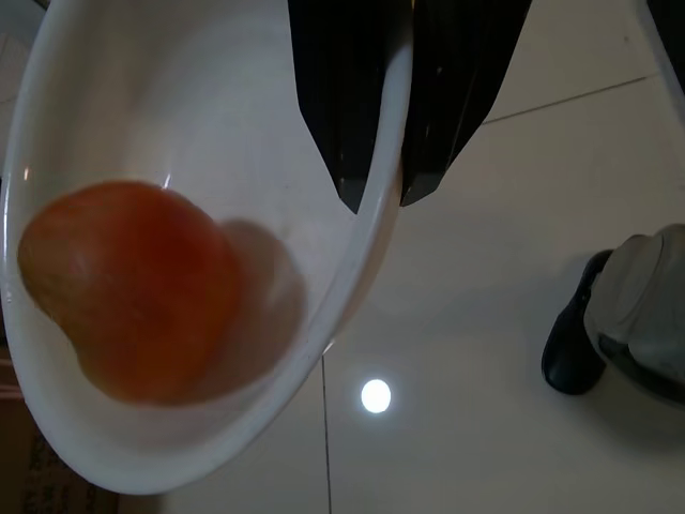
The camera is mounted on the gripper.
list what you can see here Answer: A black gripper, a white bowl, a reddish-orange fruit-like item, a clear and black object, part of what looks like a brown carton, and a pale tiled floor.
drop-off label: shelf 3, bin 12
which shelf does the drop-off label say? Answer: shelf 3
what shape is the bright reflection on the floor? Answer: Round, like a small disc
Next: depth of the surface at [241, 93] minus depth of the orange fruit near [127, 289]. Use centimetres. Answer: 3.8 centimeters
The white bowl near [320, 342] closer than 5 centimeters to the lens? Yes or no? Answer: no
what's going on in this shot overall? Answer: A black gripper is holding the rim of a white bowl with a reddish-orange, fruit-like item in it. Below is a pale tiled floor with a bright light reflection. A clear and black object sits off to the right.
